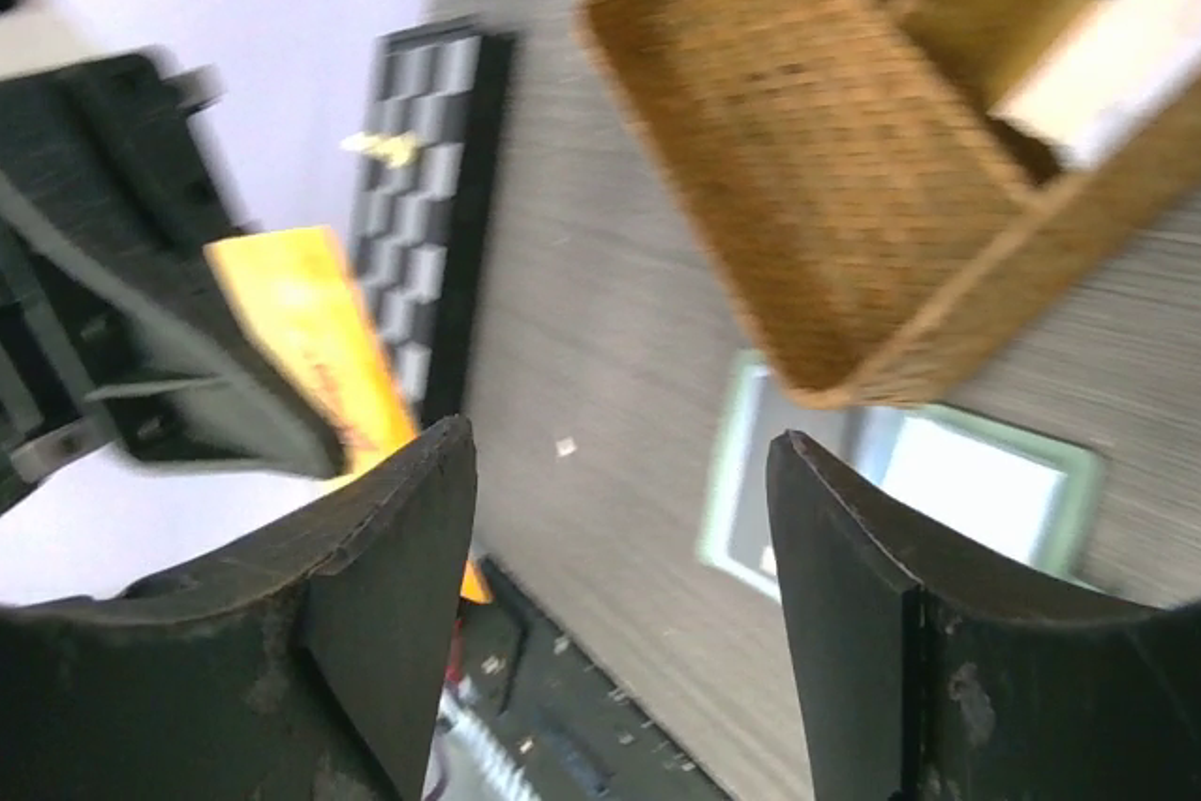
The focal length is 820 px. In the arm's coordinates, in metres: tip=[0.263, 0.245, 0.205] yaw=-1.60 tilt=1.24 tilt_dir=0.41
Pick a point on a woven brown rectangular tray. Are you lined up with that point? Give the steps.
Woven brown rectangular tray: pixel (799, 21)
Where the gripper would land if lowered straight down: (1070, 459)
Offset right in the image ≈ -0.100 m
Offset up in the image ≈ 0.197 m
Image right, in the arm's axes = (cos(yaw), sin(yaw)) = (cos(-1.60), sin(-1.60)) = (-0.029, -1.000)
Image up, in the arm's axes = (-sin(yaw), cos(yaw)) = (1.000, -0.029)
Move = offset right · image right + offset up · image up = -0.100 · (-0.029, -1.000) + 0.197 · (1.000, -0.029) = (0.200, 0.094) m
Goal = tip + move = (0.263, 0.245) + (0.200, 0.094) = (0.463, 0.339) m
Length of the move = √(0.200² + 0.094²) = 0.221 m
Lined up (within 0.02 m)? 0.221 ≥ 0.02, so no
